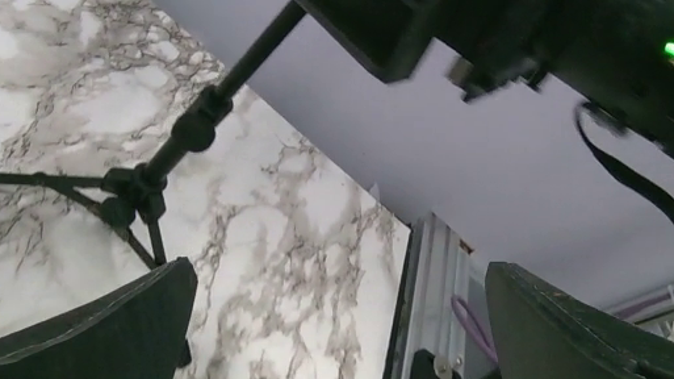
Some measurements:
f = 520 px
How far left or right should I steer the arm to line up with the tripod at (134,188)? I need it in inches. A rough figure will do. Format: JSON Count right as positive. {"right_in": -5}
In gripper-forward terms, how far away is the tripod at (134,188) from the tips? I need it in inches. A rough figure will do. Format: JSON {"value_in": 5}
